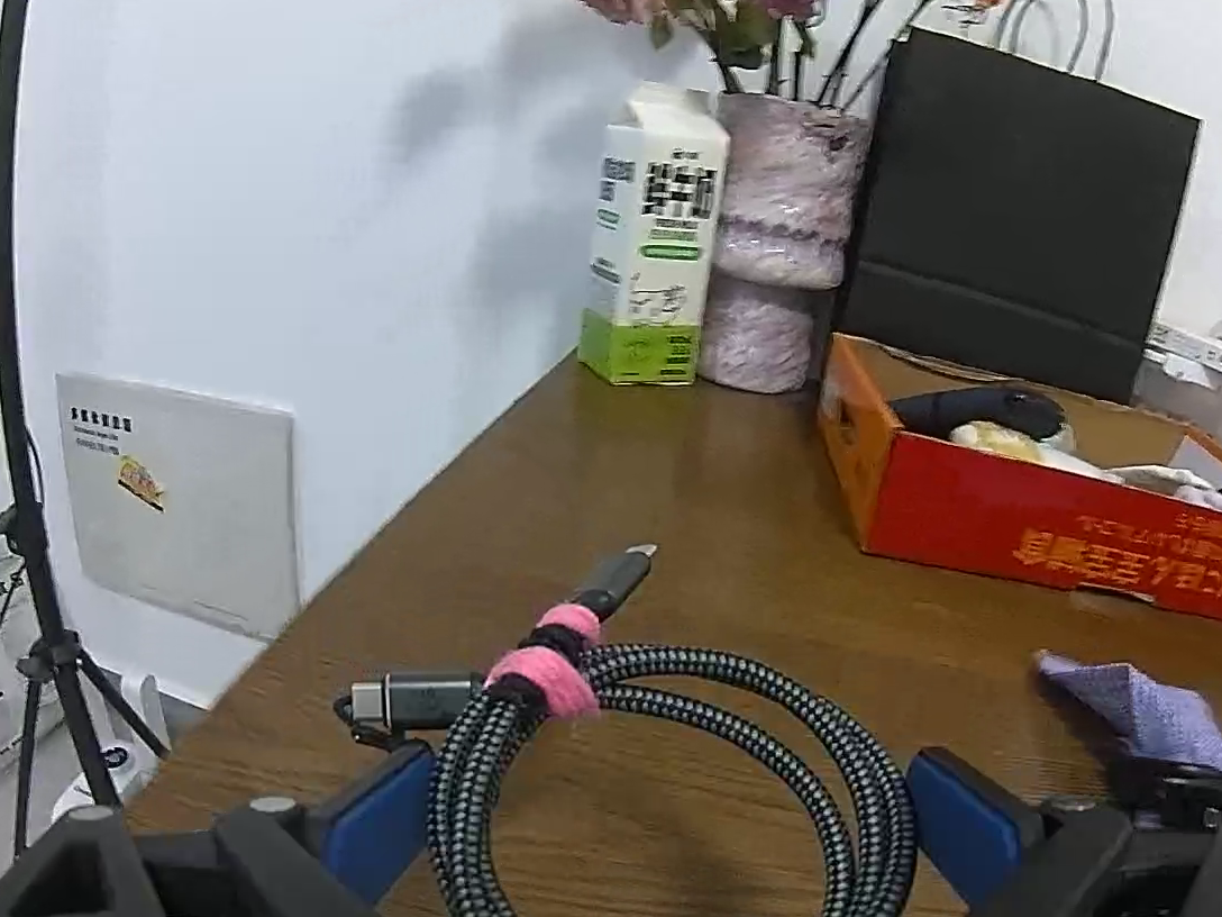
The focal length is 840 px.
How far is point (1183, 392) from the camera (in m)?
0.628
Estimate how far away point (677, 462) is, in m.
0.523
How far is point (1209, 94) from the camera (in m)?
0.594
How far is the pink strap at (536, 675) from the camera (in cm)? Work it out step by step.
Actual size: about 2.1 cm
Opposite edges: (500, 658), (597, 703)
Apparent size = sqrt((597 - 500)^2 + (703 - 658)^2) = 107 px
Distance from the camera = focal length * actual size / apparent size = 840 * 2.1 / 107 = 16.5 cm
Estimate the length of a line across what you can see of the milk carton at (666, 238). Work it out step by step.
Actual size: about 9.2 cm
Opposite edges: (595, 227), (712, 245)
Apparent size = sqrt((712 - 595)^2 + (245 - 227)^2) = 118 px
